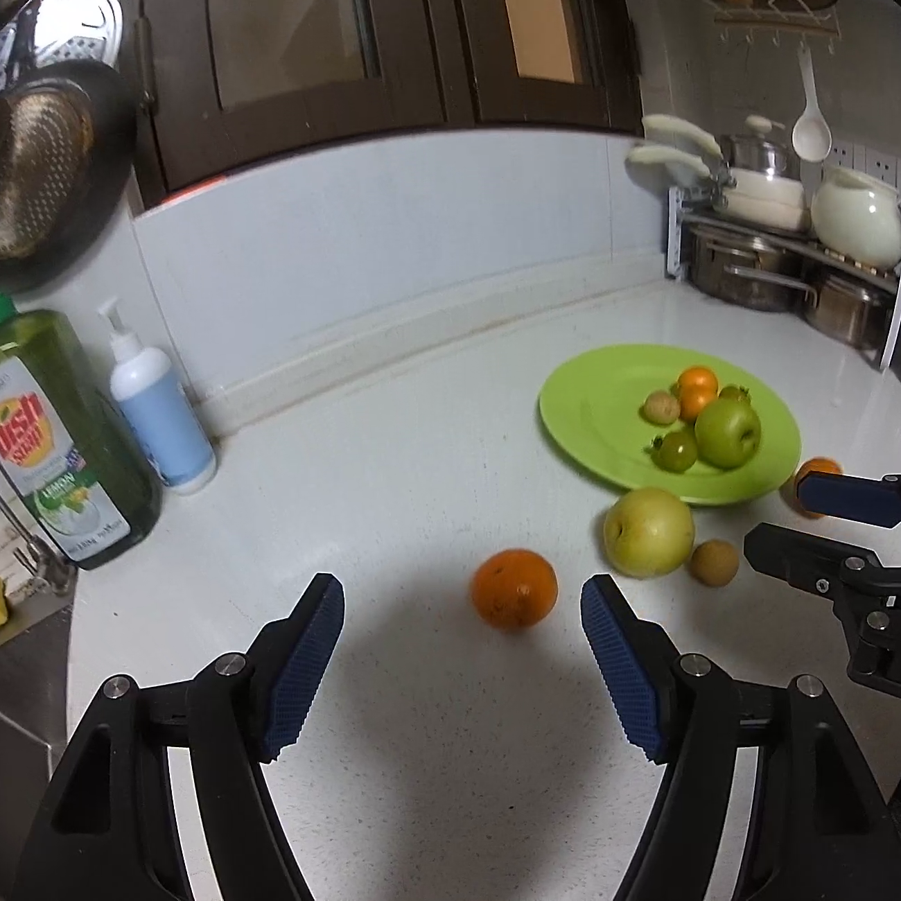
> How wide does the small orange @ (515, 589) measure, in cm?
4.2 centimetres, roughly.
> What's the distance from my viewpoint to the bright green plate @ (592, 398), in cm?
Somewhere near 34.4 centimetres.
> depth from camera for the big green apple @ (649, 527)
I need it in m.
The big green apple @ (649, 527) sits about 0.194 metres away.
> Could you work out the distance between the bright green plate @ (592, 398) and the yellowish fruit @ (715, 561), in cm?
18.6 centimetres
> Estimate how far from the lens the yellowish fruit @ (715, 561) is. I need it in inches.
I'd estimate 7.7 inches.
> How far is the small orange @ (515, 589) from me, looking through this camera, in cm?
19.0 centimetres.
